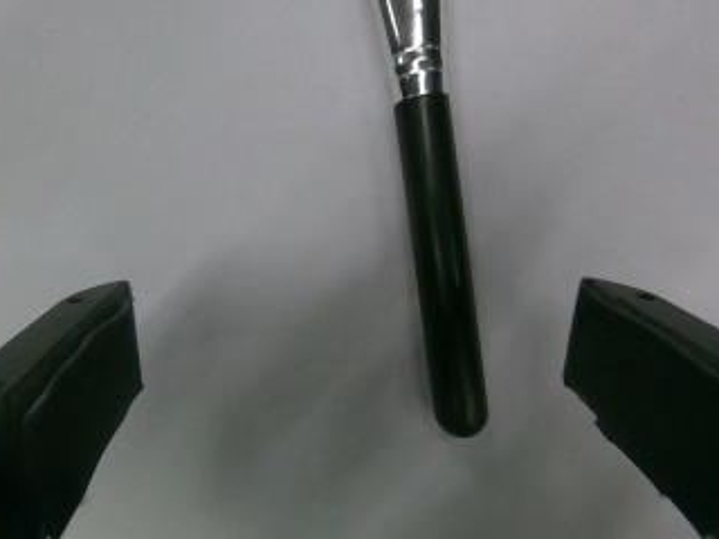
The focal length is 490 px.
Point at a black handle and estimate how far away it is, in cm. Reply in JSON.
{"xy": [423, 117], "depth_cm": 10.2}
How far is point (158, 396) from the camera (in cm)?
12.1
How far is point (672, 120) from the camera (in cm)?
11.0
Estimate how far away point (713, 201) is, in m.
0.11
